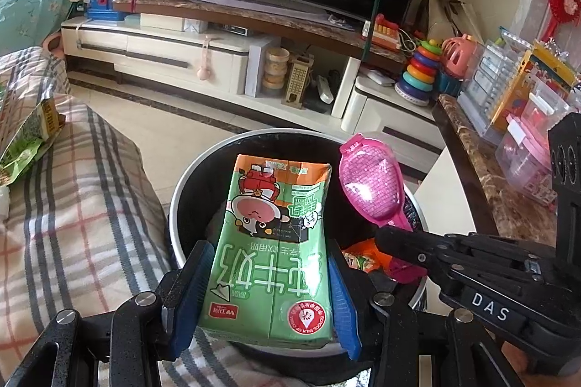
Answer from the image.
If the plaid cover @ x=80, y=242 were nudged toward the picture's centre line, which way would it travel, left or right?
Right
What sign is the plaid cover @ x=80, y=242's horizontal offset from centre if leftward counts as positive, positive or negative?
Positive
